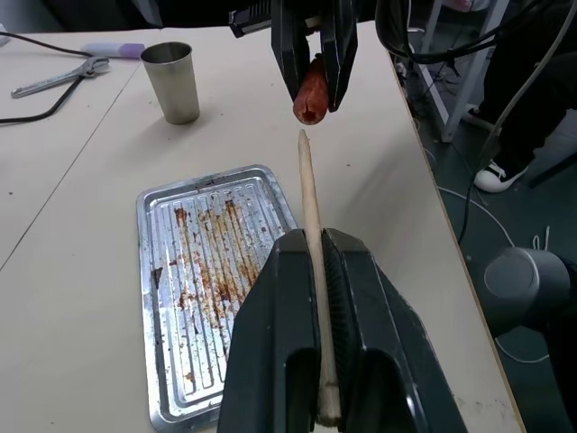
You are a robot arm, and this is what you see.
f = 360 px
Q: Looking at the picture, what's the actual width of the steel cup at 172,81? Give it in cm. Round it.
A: 5 centimetres
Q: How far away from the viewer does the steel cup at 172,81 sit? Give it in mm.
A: 407 millimetres
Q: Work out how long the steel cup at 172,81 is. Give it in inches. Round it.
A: 4 inches
